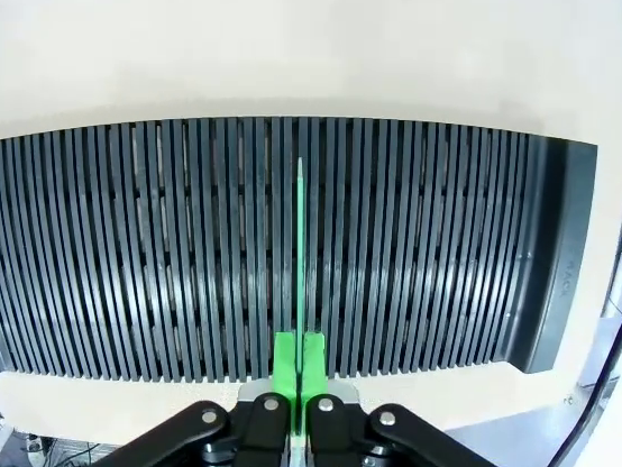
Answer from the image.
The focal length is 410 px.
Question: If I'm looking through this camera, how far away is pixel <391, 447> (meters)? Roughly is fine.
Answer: 0.10

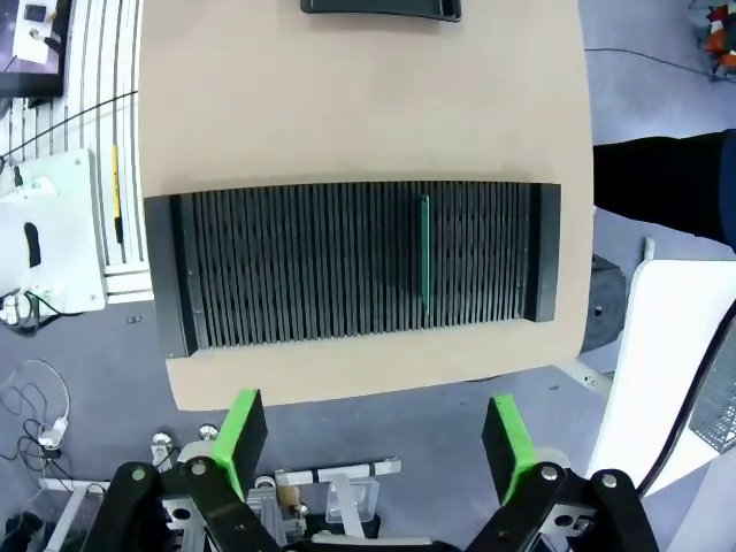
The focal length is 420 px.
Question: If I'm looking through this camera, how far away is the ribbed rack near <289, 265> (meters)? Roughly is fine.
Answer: 0.45

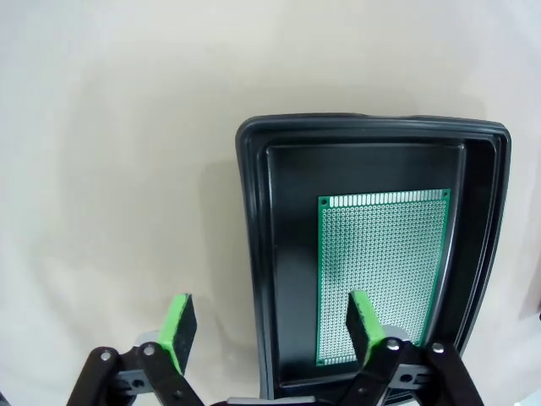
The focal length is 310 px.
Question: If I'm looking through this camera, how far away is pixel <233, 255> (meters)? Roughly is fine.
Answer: 0.16

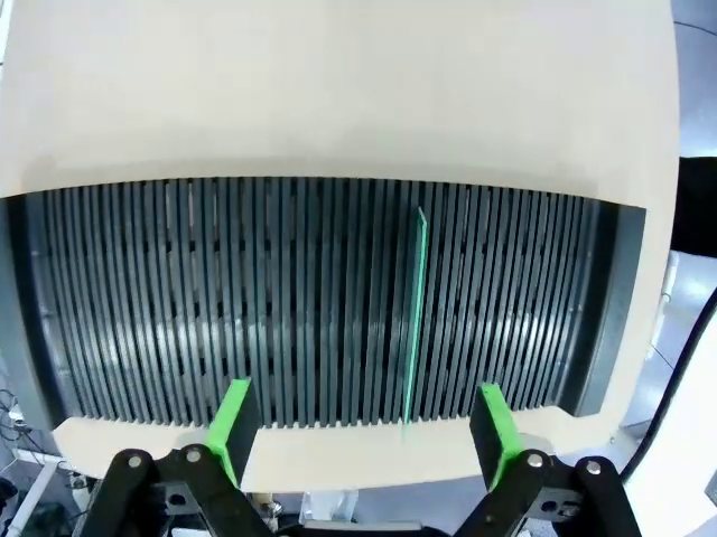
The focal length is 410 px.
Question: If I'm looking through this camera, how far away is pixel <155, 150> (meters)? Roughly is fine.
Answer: 0.23

